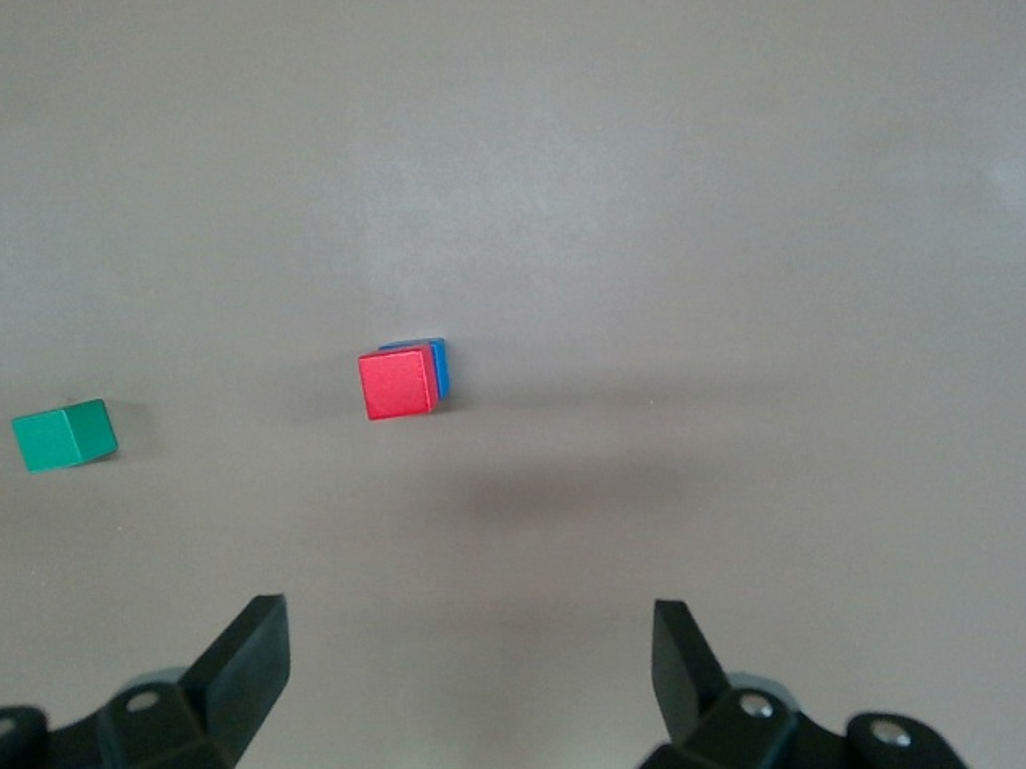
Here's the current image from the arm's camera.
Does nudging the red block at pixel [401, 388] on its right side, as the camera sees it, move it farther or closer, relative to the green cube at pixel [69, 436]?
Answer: Closer
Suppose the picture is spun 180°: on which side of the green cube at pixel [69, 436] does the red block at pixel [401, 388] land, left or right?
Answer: Left
